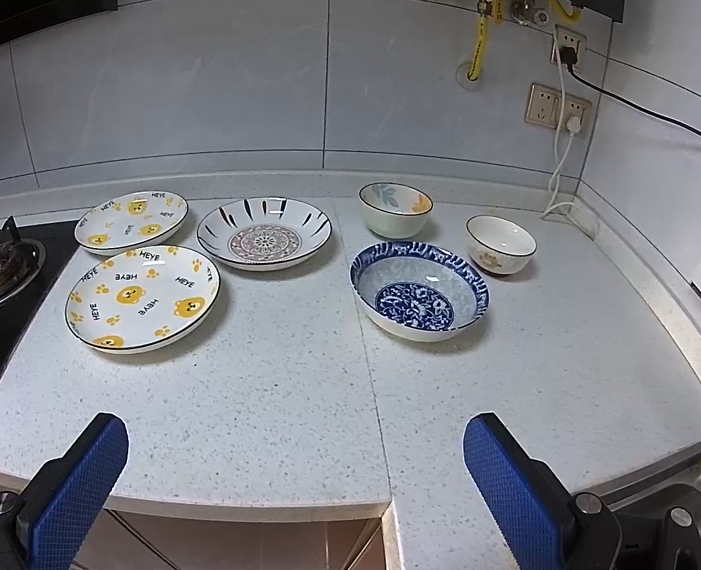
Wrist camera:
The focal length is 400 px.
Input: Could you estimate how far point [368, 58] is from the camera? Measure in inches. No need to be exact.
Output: 24in
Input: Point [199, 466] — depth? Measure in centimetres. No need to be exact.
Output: 30cm
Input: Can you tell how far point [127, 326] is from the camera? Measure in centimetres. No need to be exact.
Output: 41cm
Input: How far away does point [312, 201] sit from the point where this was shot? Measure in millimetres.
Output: 718mm
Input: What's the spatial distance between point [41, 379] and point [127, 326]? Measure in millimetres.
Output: 125mm
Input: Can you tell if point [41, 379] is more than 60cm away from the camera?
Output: no
